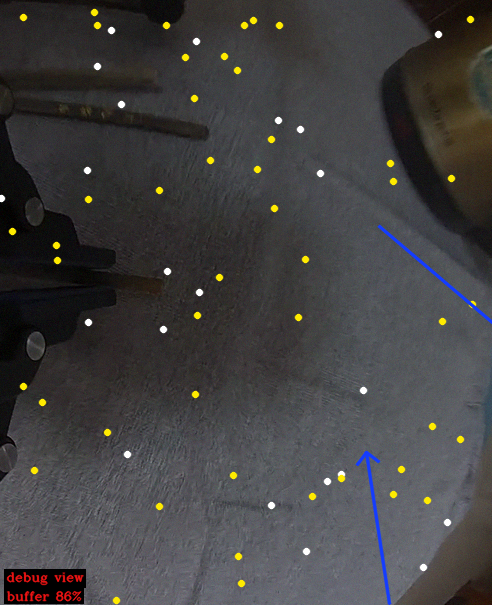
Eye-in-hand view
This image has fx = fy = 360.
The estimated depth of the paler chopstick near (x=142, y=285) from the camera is 14 centimetres.
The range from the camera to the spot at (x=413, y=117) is 21 centimetres.
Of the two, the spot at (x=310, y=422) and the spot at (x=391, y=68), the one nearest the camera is the spot at (x=310, y=422).
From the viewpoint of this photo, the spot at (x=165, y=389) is 15 centimetres away.
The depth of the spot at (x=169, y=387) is 15 centimetres.
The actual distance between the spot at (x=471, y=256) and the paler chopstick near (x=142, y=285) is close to 28 centimetres.
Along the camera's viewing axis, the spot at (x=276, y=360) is 17 centimetres out.
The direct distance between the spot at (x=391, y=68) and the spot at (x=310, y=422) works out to 27 centimetres.
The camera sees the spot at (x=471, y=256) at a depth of 28 centimetres.
